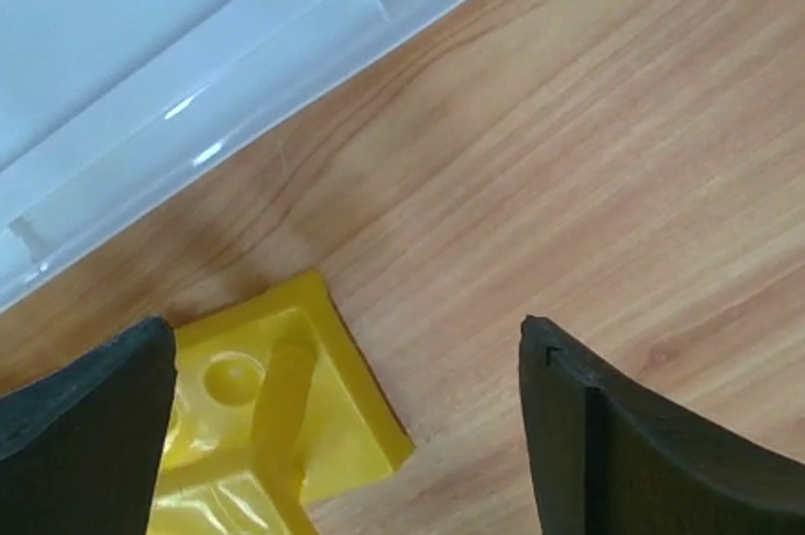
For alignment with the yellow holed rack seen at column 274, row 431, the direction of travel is left.
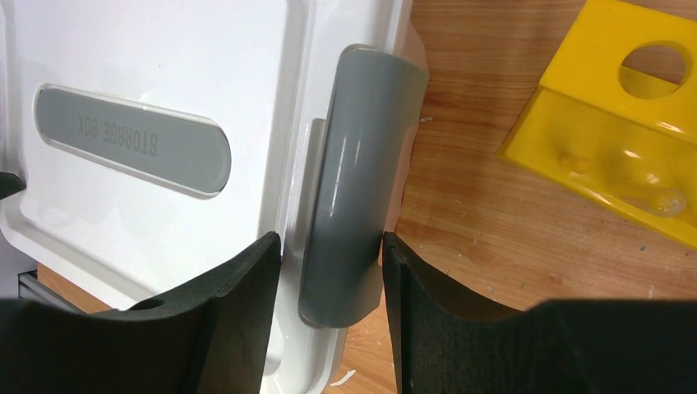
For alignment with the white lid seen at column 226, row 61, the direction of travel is left.
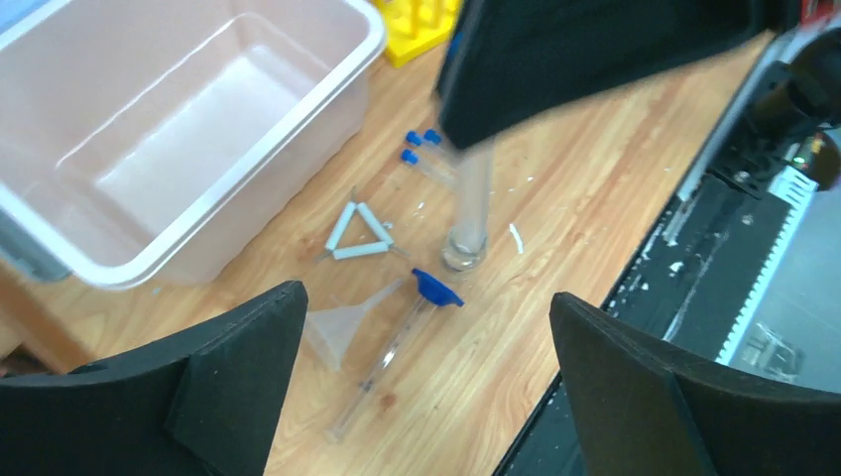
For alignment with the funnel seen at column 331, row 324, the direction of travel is left.
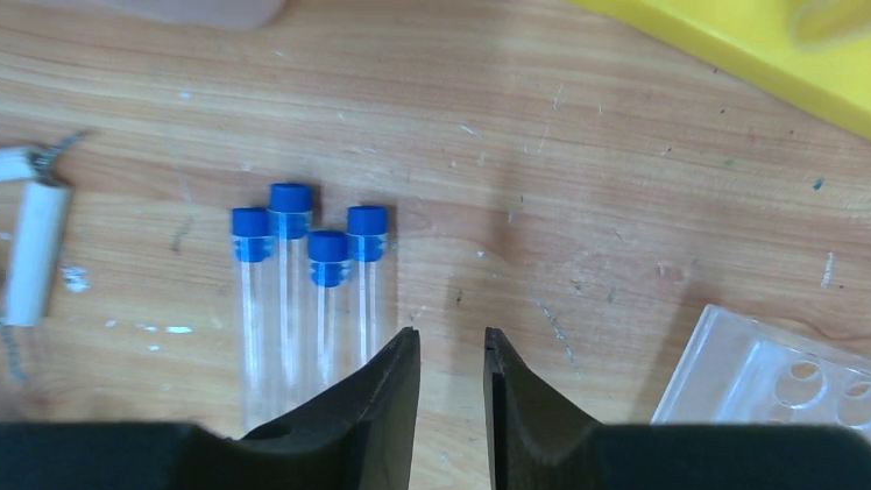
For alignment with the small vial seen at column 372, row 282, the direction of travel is left.
